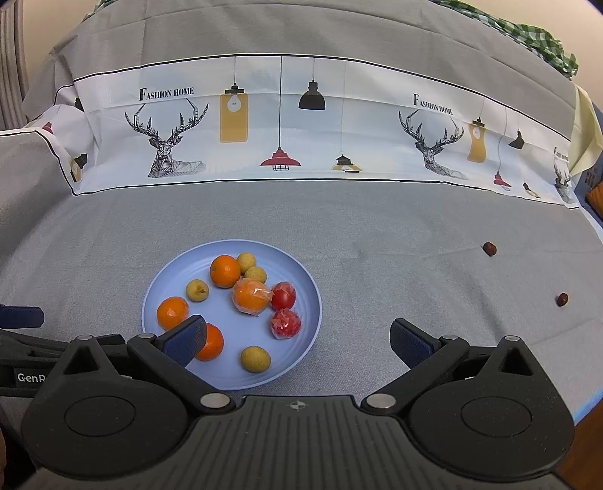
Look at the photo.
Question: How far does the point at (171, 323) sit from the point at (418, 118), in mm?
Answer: 649

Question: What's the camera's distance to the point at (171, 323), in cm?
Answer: 26.8

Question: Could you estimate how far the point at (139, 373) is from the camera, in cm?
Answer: 7.4

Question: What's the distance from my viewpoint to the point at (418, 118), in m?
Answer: 0.572

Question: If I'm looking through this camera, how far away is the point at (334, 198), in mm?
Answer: 484

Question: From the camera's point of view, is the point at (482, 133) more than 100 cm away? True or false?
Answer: false

